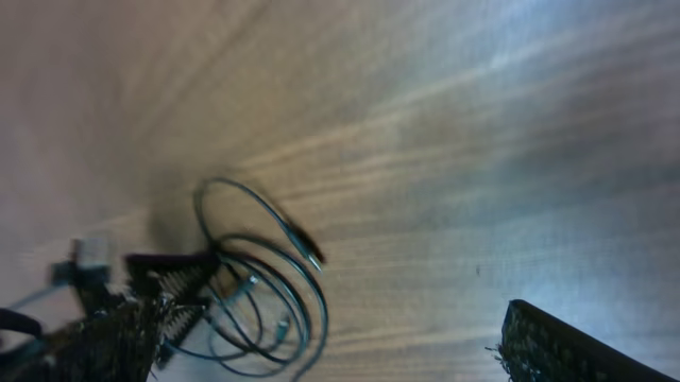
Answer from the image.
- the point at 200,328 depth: 43 centimeters
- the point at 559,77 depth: 17 centimeters
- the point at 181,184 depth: 35 centimeters
